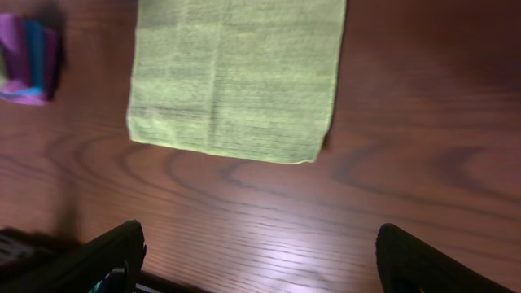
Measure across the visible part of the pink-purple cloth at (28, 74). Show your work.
Real size ≈ 15.6 cm
Endpoints: (28, 20), (28, 104)
Size in pixels = 104 - 20 = 84 px
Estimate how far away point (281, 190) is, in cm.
30.1
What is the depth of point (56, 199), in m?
0.48
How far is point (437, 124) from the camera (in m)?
0.24
